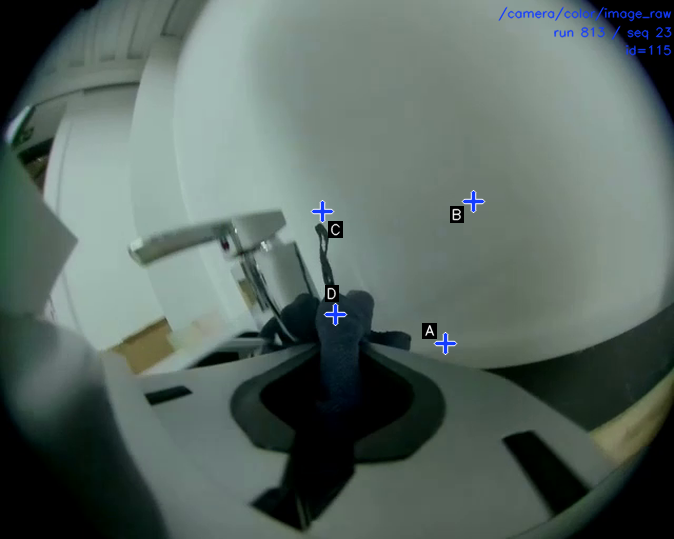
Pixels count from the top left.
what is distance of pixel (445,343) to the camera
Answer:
5.1 in
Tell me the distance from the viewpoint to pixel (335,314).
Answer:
4.0 in
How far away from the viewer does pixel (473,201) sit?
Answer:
3.3 in
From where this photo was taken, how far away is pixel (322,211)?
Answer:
5.9 in
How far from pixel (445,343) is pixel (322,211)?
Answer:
7.0 in
